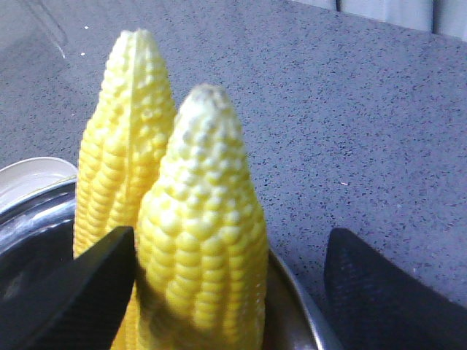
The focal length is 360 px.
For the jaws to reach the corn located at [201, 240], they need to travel 9mm left, 18mm up and 19mm back.
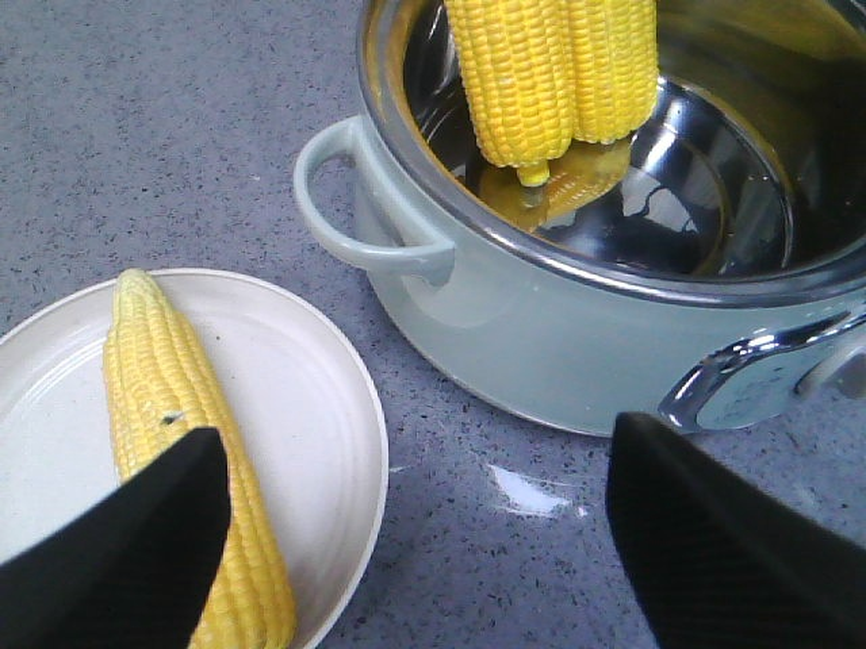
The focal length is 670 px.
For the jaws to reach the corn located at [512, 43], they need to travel 44mm right, 66mm up and 209mm forward.
